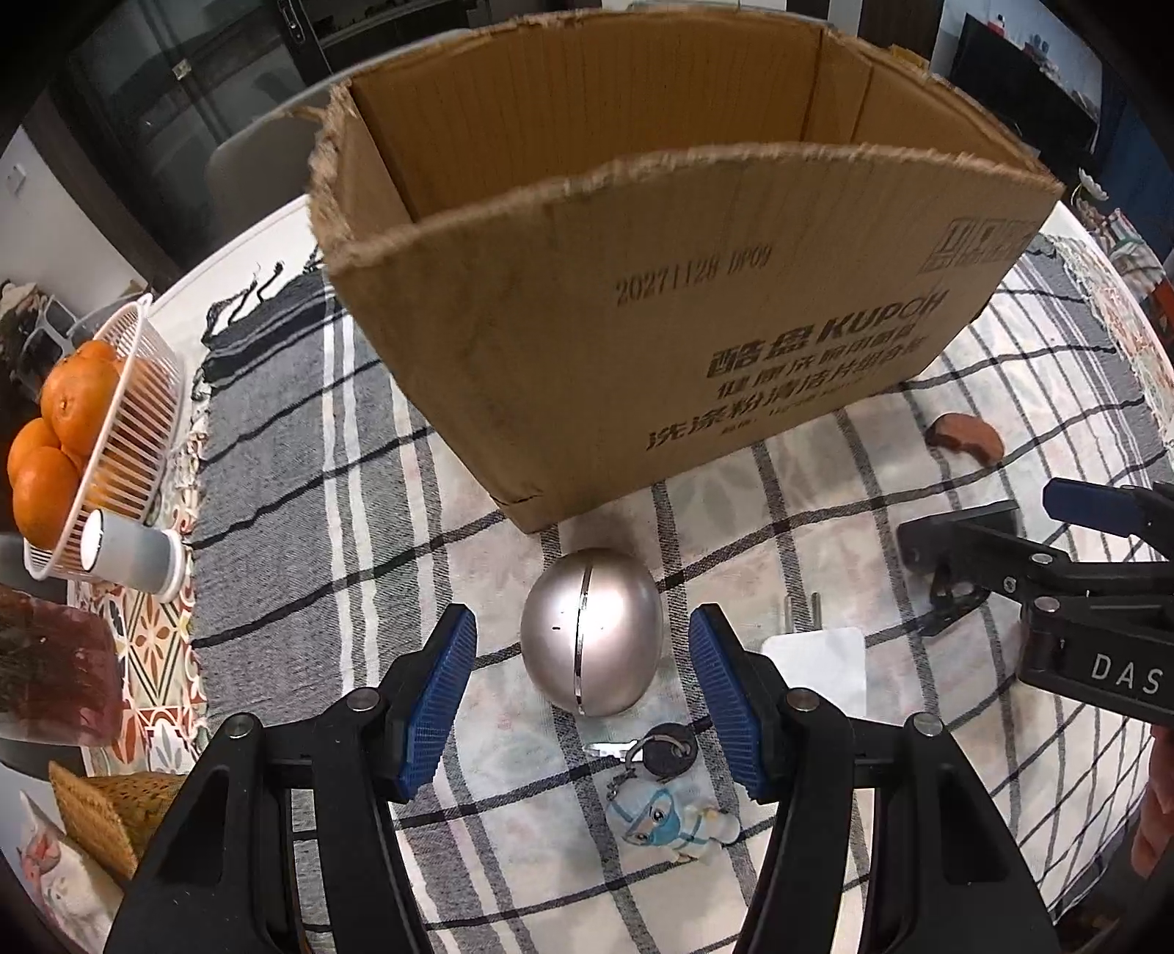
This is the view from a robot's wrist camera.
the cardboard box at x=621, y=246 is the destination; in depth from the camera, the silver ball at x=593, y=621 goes closer
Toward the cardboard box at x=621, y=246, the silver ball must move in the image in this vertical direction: up.
